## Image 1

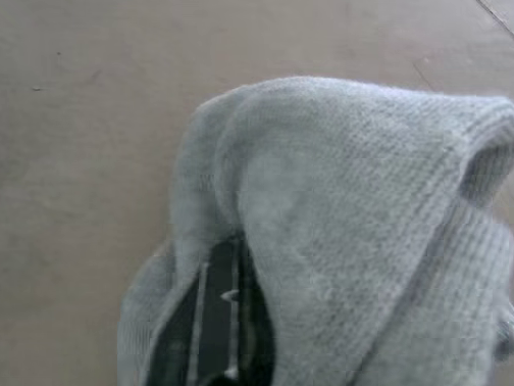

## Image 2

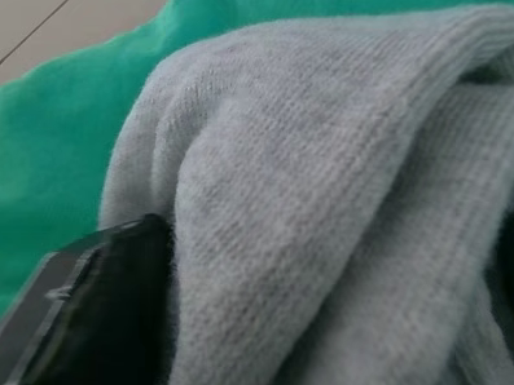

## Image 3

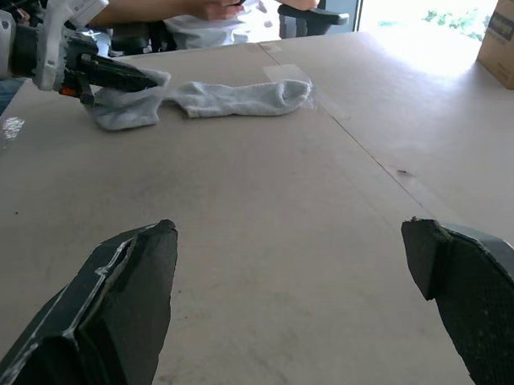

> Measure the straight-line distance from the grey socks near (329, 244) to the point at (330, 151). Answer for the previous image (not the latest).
Roughly 1.2 cm.
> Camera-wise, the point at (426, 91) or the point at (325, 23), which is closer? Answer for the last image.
The point at (426, 91).
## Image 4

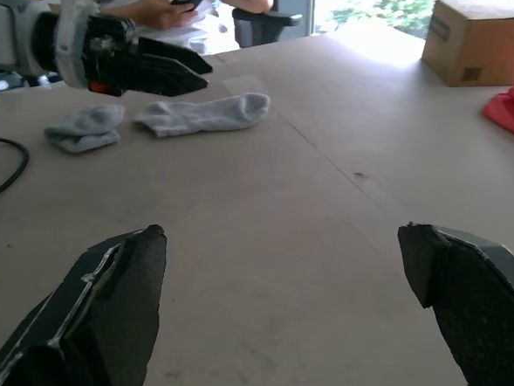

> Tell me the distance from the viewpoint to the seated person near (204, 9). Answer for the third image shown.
Roughly 99.2 cm.
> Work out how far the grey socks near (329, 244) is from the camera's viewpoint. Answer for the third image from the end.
Roughly 6.1 cm.
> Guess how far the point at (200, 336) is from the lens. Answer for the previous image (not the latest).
Roughly 17.9 cm.
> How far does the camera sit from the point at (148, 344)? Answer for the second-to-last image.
Roughly 7.5 cm.
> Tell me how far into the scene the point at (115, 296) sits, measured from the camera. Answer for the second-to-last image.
Roughly 6.3 cm.
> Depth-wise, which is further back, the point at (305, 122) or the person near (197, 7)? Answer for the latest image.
The person near (197, 7).
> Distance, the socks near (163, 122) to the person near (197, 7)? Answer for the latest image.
Roughly 88.5 cm.
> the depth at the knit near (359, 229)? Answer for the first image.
Roughly 6.2 cm.
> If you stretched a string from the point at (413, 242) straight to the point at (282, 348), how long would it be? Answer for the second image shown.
Roughly 2.1 cm.
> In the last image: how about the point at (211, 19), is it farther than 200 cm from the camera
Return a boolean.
False
